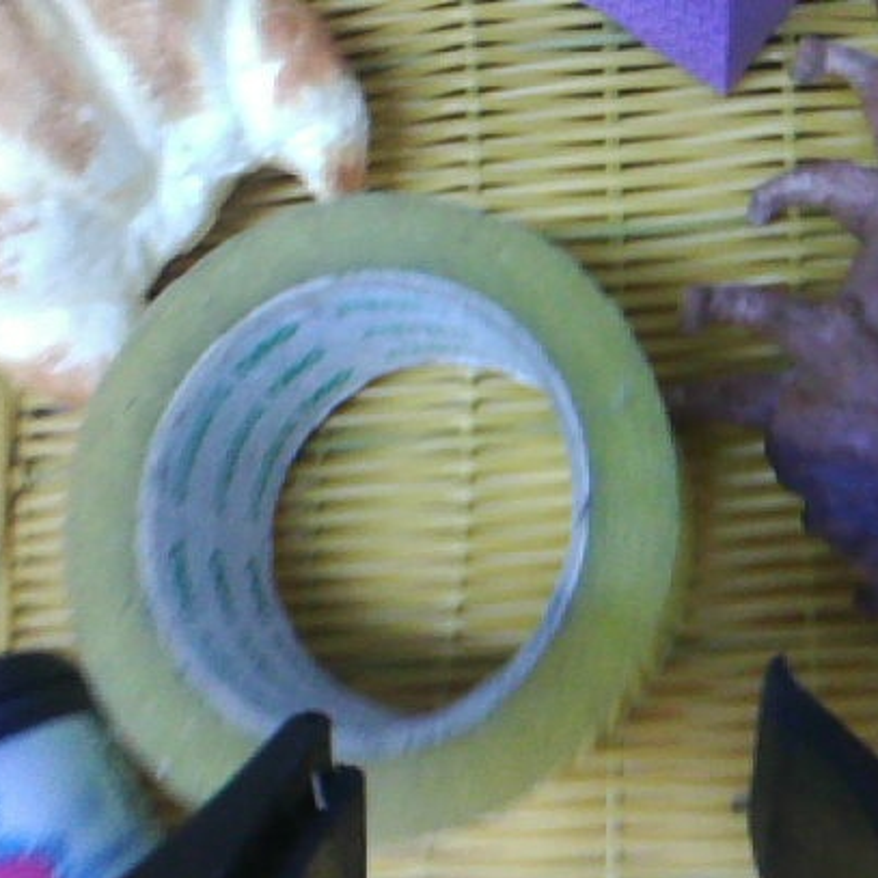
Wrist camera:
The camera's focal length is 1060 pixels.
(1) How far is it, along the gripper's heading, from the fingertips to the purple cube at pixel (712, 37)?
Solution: ~0.133 m
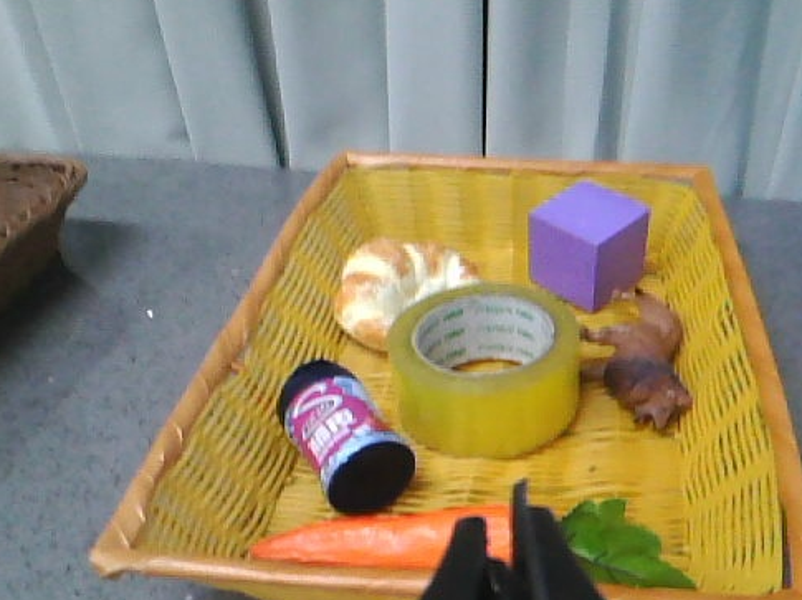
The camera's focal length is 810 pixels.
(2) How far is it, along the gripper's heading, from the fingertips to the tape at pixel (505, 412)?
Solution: ~0.292 m
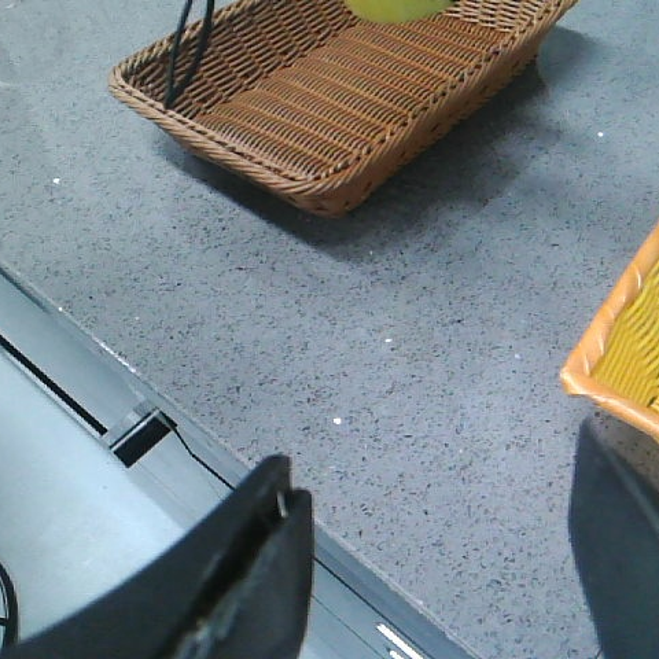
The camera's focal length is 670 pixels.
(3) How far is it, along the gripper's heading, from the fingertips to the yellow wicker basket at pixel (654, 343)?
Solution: ~0.237 m
